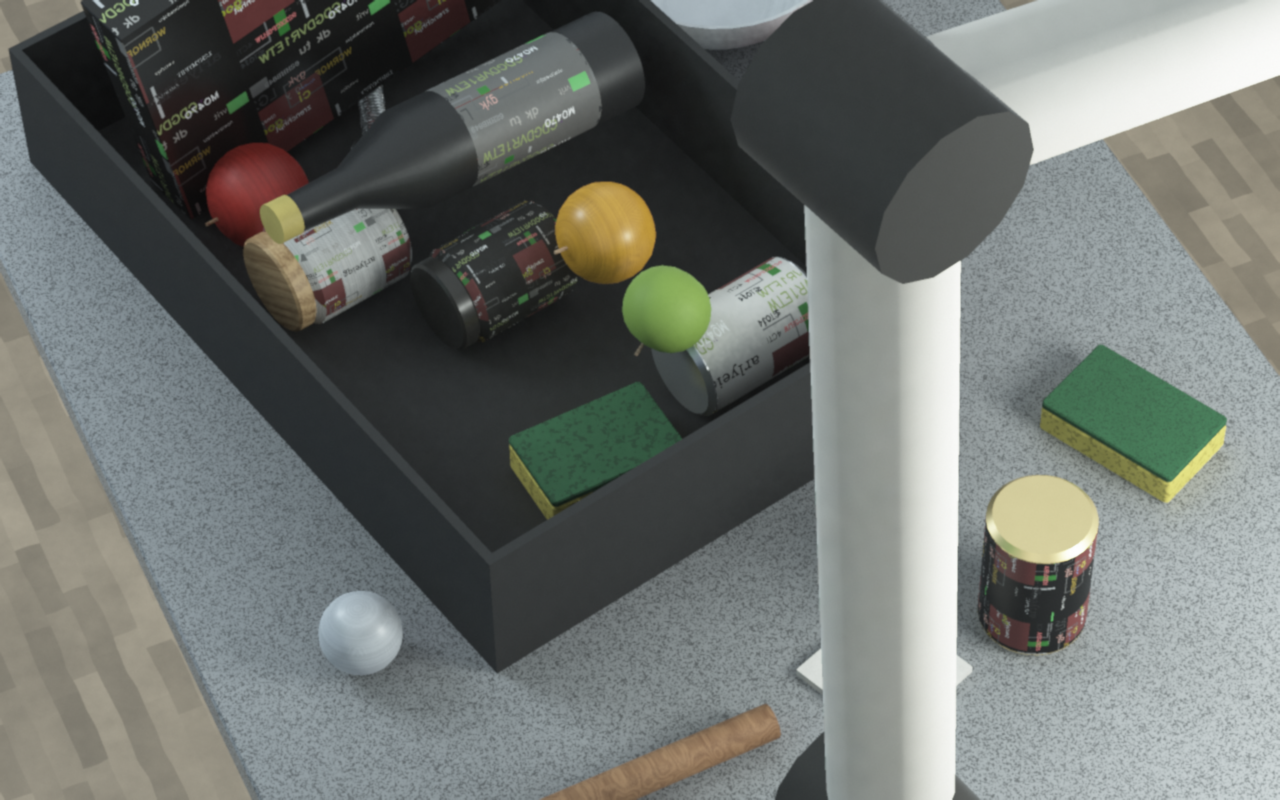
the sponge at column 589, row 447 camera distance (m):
2.69
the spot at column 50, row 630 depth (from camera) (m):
3.82
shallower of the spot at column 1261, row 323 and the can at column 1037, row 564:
can at column 1037, row 564
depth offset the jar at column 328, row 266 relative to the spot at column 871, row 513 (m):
0.69
